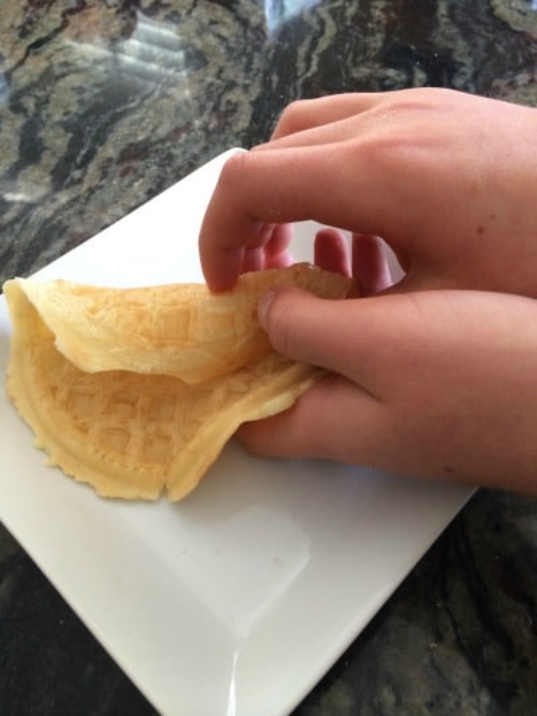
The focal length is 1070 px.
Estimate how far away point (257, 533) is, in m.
0.303
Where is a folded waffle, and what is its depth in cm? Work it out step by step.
Position in the image: (149, 375)
Opposite edges: (10, 396), (345, 294)
Size in the image = sqrt((345 - 10)**2 + (396 - 294)**2) = 350 px
Physical size ~ 10.5 cm
Distance from the camera = focal length * physical size / size in the image = 1070 * 10.5 / 350 = 32.1 cm
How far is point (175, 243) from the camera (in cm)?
36.4
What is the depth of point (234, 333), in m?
0.316
